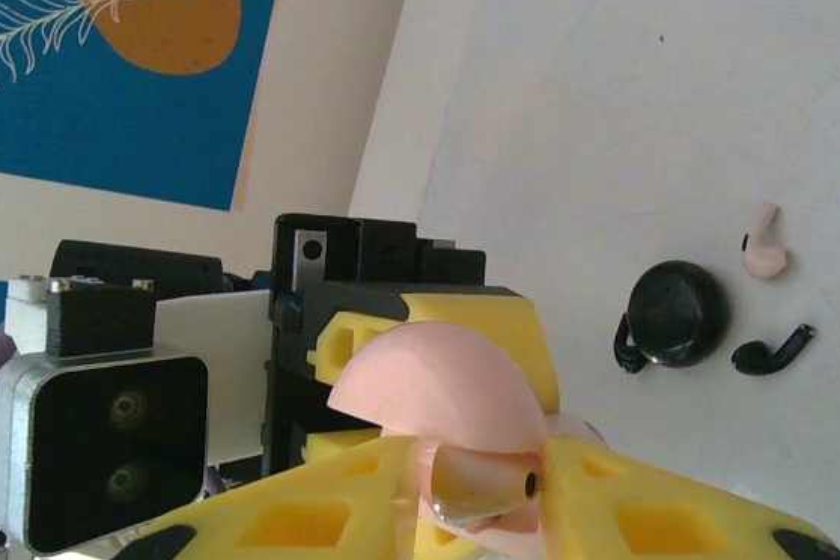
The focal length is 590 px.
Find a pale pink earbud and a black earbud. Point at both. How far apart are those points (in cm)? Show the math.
Pale pink earbud: pixel (763, 259), depth: about 23.8 cm
Black earbud: pixel (753, 360), depth: about 23.5 cm
Gap across the image: about 4.1 cm
Depth gap = 23.8 - 23.5 = 0.3 cm
Distance = sqrt(gap across the image^2 + depth gap^2) = sqrt(4.1^2 + 0.3^2) = 4.1 cm
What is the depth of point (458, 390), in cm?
9.1
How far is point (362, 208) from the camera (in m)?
0.691
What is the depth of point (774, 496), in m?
0.229
